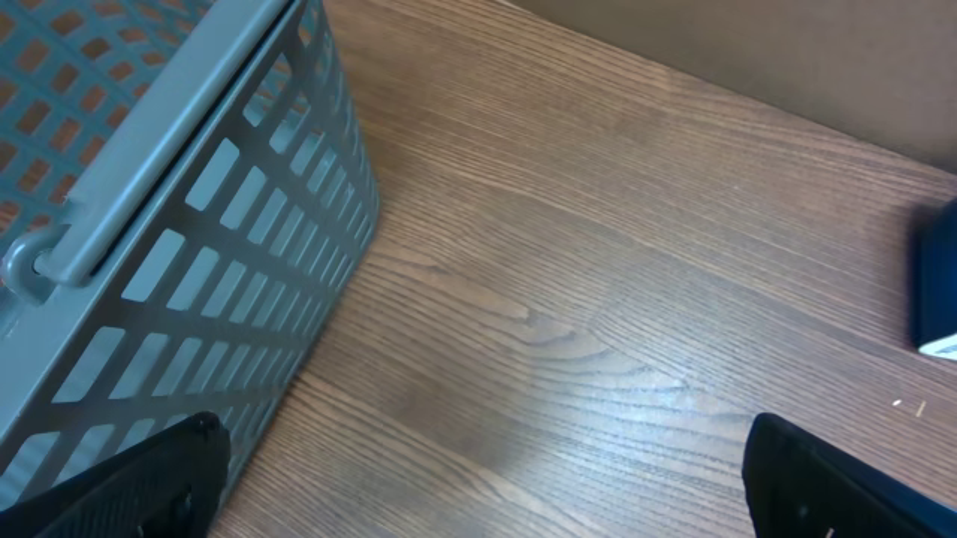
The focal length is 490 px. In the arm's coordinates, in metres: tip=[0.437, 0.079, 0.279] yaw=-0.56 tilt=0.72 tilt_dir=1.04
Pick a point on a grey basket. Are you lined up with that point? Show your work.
Grey basket: at (177, 268)
Spot straight below the gripper: (487, 413)
Gap right in the image: about -0.104 m
Gap up in the image: about 0.049 m
Image right, in the arm's axes = (cos(yaw), sin(yaw)) = (cos(-0.56), sin(-0.56)) = (0.847, -0.531)
Image up, in the arm's axes = (-sin(yaw), cos(yaw)) = (0.531, 0.847)
Move = gap right * image right + gap up * image up = -0.104 * (0.847, -0.531) + 0.049 * (0.531, 0.847) = (-0.062, 0.097) m
New position = tip + move = (0.437, 0.079) + (-0.062, 0.097) = (0.375, 0.176) m
Length of the move = sqrt((-0.062)^2 + 0.097^2) = 0.115 m
Lined up (within 0.02 m)? 0.115 >= 0.02, so no
